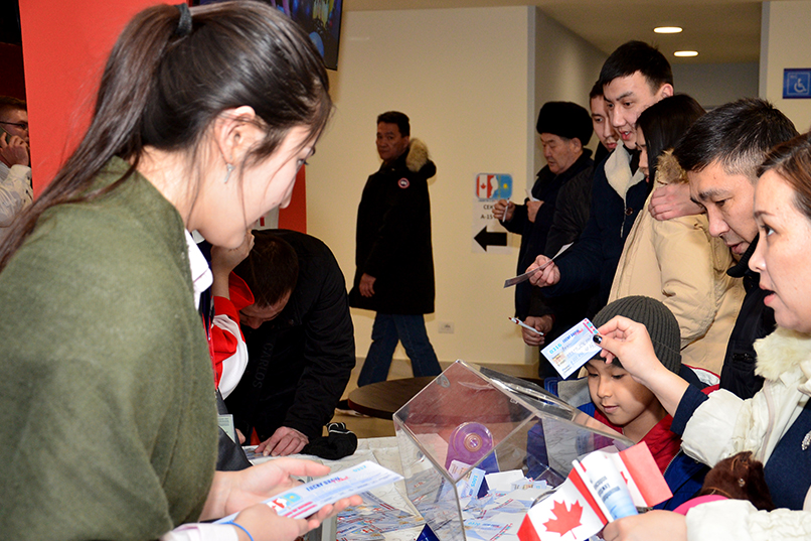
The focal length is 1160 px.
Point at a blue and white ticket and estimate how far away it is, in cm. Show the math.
Pixel: (327, 491)
Endpoints: (218, 521), (399, 475)
Size in the image = √((399 − 218)² + (521 − 475)²) = 187 px
Physical size ≈ 29.9 cm
Distance = focal length × physical size / size in the image = 1160 × 29.9 / 187 = 185.5 cm
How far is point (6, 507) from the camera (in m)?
1.482
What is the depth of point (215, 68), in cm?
163.6
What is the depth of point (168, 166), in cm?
166.6
